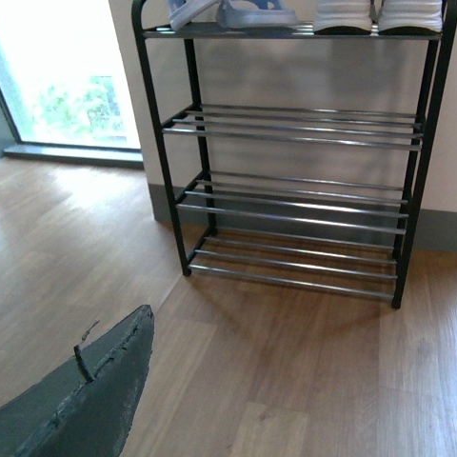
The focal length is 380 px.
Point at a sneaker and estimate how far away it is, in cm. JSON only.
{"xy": [423, 19], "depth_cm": 52.9}
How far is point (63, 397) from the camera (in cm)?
6.5
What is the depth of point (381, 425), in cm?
61.9
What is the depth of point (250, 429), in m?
0.627
